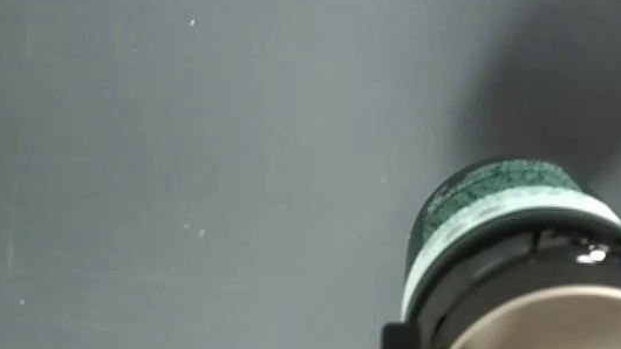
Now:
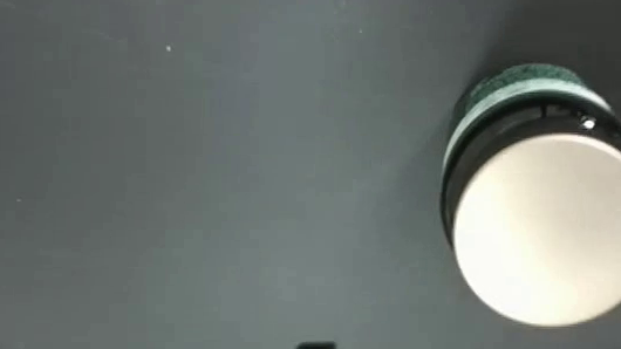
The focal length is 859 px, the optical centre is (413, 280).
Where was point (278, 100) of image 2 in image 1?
[127, 347]
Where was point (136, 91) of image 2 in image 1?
[1, 336]
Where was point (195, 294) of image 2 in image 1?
out of view
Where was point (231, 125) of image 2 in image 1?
out of view
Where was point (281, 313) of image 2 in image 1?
out of view
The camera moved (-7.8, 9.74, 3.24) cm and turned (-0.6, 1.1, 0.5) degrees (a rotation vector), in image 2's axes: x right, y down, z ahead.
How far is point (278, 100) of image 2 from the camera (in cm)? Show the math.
Match in image 1: (127, 347)
Lens distortion: small
Corrected for the turn = (127, 347) rotated by (0.6, -1.1, -0.5) degrees = (109, 341)
Shift in y = 341 - 100 = 241 px
Pixels from centre = 341 - 280 = 61 px
Depth = (focal length * move down - pixels from centre * move ahead) / shift = (859 * 9.74 - 61 * 3.24) / 241 = (8366.66 - 197.64) / 241 = 8169.02 / 241 = 33.9 cm
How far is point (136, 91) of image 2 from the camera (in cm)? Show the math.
Match in image 1: (1, 336)
Lens distortion: small
Corrected for the turn = (1, 336) rotated by (0.6, -1.1, -0.5) degrees = (-19, 331)
Shift in y = 331 - 91 = 240 px
Pixels from centre = 331 - 280 = 51 px
Depth = (focal length * move down - pixels from centre * move ahead) / shift = (859 * 9.74 - 51 * 3.24) / 240 = (8366.66 - 165.24) / 240 = 8201.42 / 240 = 34.2 cm
